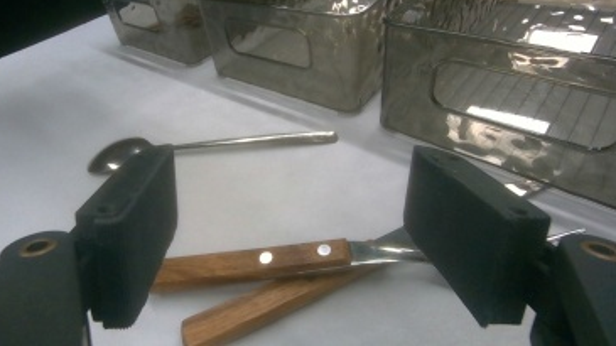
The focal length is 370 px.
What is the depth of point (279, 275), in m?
0.167
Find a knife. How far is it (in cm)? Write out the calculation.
Location: (326, 257)
Opposite edges: (285, 245), (289, 275)
Size in pixels = √((289 − 285)² + (275 − 245)²) = 30 px
Real size ≈ 1.3 cm
Distance from the camera = focal length × real size / size in pixels = 370 × 1.3 / 30 = 16.0 cm
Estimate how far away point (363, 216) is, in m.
0.202
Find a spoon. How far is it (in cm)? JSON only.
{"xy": [102, 164], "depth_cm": 27.2}
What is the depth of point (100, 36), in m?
0.487
